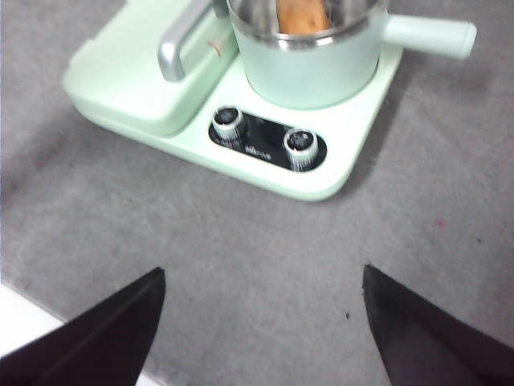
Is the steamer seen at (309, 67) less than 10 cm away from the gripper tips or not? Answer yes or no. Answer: no
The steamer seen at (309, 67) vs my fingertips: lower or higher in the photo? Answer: higher
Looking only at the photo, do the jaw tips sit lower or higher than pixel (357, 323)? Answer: higher
